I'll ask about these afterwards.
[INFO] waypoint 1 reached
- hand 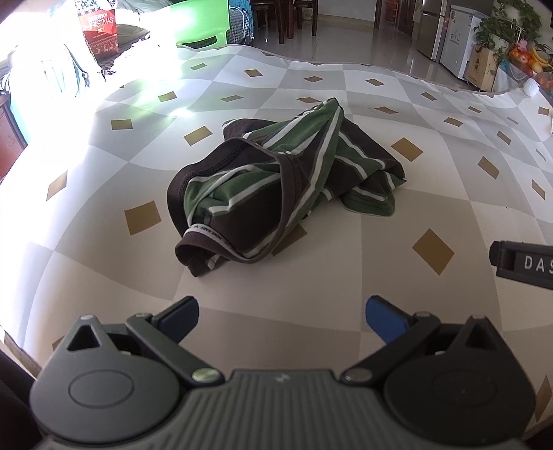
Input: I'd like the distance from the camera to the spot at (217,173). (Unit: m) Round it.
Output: 0.23 m
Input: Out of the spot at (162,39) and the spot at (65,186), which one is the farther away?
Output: the spot at (162,39)
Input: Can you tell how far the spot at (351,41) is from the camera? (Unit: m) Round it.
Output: 2.08 m
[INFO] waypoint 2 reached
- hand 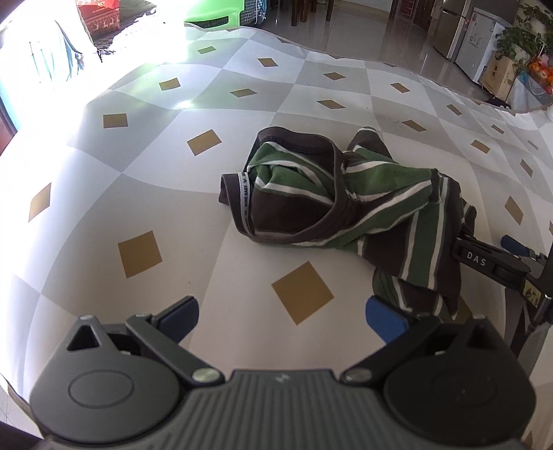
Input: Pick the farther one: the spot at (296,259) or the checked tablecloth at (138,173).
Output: the checked tablecloth at (138,173)
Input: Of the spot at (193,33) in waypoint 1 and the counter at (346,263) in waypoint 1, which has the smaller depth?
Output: the counter at (346,263) in waypoint 1
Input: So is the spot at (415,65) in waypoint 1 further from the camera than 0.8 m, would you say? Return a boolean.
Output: true
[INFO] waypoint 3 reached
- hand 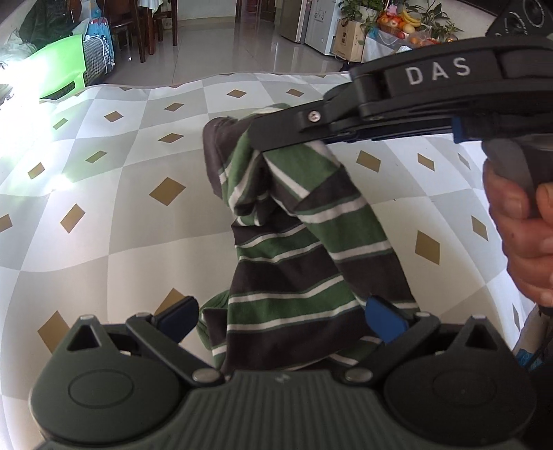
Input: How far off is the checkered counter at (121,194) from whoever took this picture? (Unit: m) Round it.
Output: 0.34 m
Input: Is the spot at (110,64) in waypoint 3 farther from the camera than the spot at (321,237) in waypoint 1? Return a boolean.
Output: true
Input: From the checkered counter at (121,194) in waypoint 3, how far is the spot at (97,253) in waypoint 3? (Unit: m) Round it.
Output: 0.11 m
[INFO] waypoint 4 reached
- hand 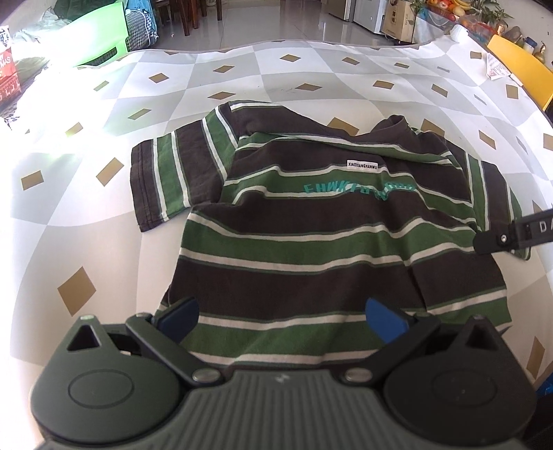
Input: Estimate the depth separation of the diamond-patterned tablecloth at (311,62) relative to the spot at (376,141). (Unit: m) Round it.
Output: 0.24 m
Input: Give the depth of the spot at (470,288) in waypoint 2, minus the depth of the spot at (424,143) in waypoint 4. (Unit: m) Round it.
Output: -0.08 m
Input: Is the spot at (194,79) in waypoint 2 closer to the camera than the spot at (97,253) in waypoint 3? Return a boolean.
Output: false
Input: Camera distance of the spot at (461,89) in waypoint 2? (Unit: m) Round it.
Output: 1.40 m
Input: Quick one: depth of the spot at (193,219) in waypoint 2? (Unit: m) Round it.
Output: 0.27 m
